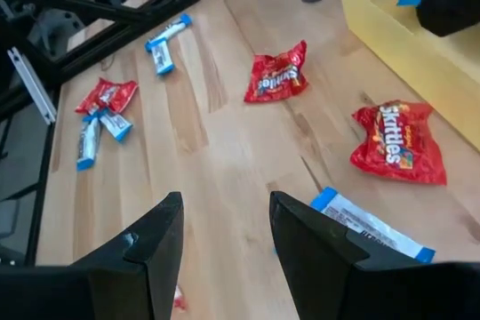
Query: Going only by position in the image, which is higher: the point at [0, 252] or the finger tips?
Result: the finger tips
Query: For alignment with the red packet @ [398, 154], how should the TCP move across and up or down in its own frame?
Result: 15.0 cm right, then 2.5 cm down
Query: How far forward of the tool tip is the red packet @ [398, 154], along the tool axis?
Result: 13.0 cm
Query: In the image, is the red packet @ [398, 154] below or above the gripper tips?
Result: above
